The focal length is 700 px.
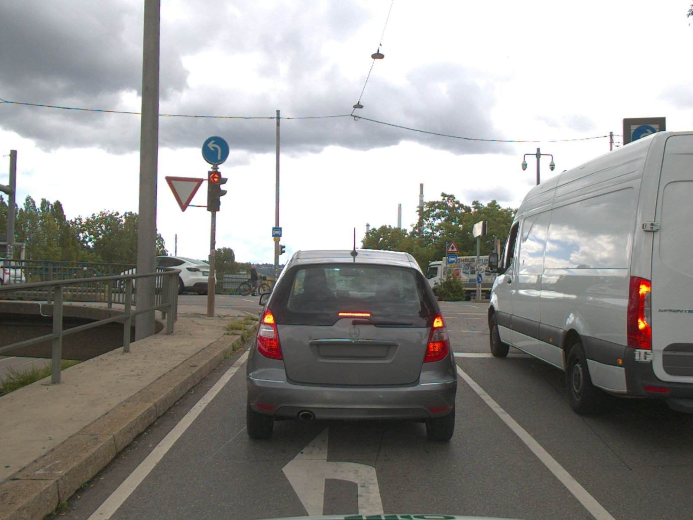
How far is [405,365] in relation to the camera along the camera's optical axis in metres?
5.49

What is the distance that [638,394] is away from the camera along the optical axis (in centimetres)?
582

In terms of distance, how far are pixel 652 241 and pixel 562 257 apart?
2380 millimetres

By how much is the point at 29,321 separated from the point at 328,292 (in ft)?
45.5

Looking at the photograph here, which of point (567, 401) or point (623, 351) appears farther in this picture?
point (567, 401)

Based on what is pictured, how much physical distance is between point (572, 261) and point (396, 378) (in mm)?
3193

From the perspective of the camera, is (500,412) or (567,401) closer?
(500,412)

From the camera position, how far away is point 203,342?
35.7ft

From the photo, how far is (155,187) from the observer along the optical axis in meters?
12.0

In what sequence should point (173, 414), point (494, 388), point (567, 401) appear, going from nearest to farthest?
point (173, 414) < point (567, 401) < point (494, 388)

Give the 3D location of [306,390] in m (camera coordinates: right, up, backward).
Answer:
(-0.31, -0.96, -5.39)

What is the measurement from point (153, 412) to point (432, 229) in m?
70.6

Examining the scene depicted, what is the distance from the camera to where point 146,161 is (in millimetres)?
11949

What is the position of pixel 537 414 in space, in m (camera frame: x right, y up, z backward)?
(1.94, -1.49, -7.08)

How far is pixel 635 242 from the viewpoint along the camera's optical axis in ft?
19.7

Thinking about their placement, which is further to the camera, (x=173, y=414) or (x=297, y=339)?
(x=173, y=414)

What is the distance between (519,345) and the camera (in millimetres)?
10120

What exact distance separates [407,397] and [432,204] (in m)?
70.3

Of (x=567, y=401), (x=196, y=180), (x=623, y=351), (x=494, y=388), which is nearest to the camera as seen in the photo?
(x=623, y=351)

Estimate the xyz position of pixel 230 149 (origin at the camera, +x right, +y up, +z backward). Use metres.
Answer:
(-2.61, 2.36, -15.78)

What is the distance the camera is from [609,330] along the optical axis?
21.1ft

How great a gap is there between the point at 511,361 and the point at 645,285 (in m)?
5.25

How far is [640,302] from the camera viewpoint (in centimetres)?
579
